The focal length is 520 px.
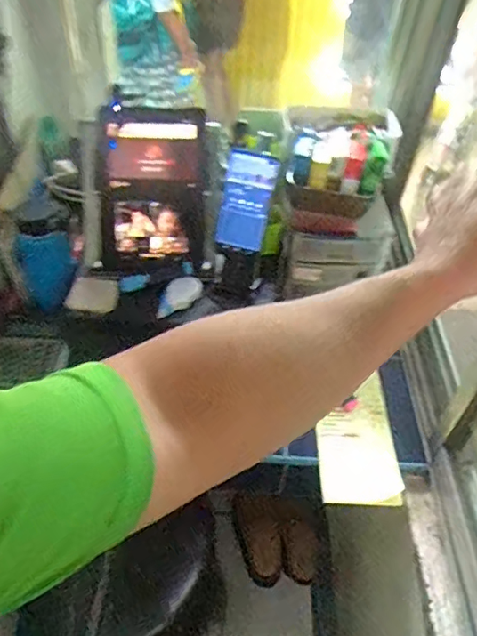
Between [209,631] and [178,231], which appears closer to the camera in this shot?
[178,231]

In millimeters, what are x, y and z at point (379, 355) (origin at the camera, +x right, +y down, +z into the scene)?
(100, 27, 376)

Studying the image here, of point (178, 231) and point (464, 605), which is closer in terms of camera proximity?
point (464, 605)

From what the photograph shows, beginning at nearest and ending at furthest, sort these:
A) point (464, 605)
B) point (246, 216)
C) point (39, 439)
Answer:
point (39, 439) < point (464, 605) < point (246, 216)

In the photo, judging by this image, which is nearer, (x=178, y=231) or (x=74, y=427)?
(x=74, y=427)

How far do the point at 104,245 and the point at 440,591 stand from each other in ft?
2.28

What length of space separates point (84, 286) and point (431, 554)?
626 mm

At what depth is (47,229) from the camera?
796mm

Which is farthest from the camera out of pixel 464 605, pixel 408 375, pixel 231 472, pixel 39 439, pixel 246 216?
pixel 408 375

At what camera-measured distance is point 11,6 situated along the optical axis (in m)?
0.74

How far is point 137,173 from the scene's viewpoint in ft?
2.62

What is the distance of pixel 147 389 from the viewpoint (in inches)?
11.67

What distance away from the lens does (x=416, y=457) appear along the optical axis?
0.76 meters

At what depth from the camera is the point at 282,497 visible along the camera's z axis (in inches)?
51.21

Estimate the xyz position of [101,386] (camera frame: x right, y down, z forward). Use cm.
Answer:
(-7.4, 3.7, 27.5)

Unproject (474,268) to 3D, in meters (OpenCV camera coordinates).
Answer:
(0.176, -0.037, 0.401)

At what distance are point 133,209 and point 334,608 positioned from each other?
3.253 feet

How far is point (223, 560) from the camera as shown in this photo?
4.184 ft

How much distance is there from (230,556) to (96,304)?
2.586ft

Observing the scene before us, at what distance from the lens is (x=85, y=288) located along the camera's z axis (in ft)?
2.70

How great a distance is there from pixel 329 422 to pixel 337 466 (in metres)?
0.07

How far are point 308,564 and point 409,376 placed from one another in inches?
25.84

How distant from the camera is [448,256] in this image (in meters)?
0.40
